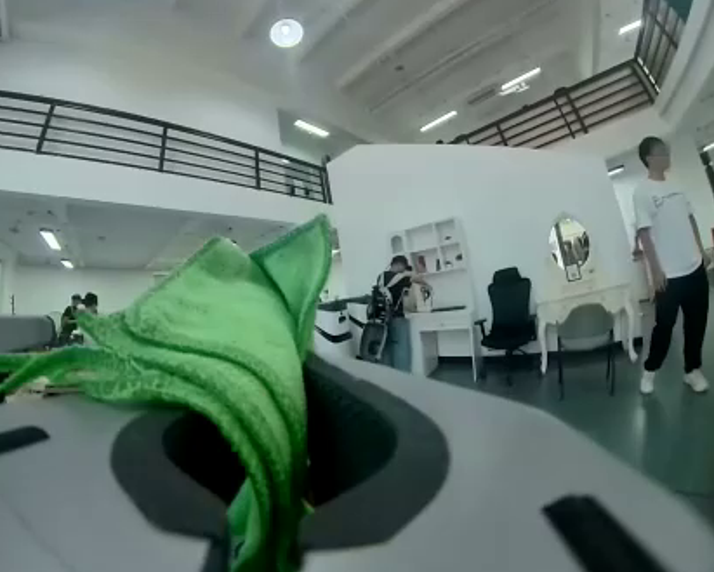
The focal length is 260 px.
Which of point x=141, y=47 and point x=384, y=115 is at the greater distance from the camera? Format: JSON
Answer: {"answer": "point x=384, y=115"}
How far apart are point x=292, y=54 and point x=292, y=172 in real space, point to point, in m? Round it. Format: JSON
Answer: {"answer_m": 2.7}
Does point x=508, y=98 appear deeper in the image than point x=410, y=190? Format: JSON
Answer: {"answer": true}
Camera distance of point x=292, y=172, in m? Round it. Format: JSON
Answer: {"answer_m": 4.1}
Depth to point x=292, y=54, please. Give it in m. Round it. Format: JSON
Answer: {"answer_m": 3.9}
